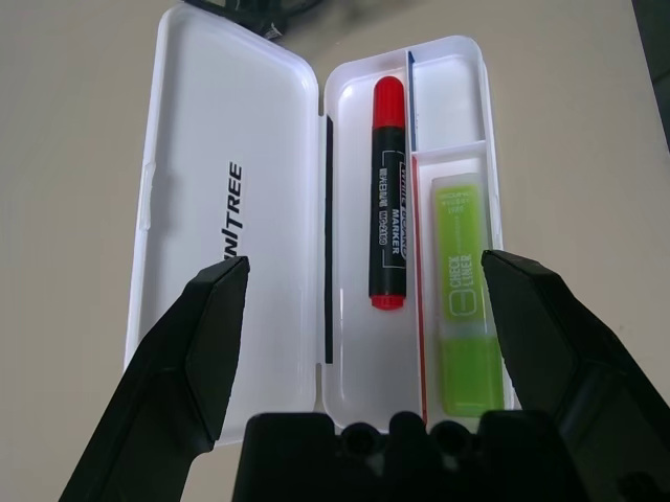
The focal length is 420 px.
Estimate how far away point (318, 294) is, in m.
0.21
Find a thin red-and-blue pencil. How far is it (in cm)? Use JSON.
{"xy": [420, 315], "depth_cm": 19.5}
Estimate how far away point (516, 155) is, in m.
0.20
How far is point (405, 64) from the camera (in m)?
0.23
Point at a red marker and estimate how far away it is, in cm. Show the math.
Position in the image: (388, 225)
Opposite edges: (372, 193), (405, 193)
Span in pixels = 405 − 372 = 33 px
True span ≈ 1.7 cm
Depth = focal length × true span ÷ span in pixels = 420 × 1.7 ÷ 33 = 21.6 cm
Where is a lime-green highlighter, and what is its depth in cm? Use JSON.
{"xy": [463, 304], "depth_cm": 18.4}
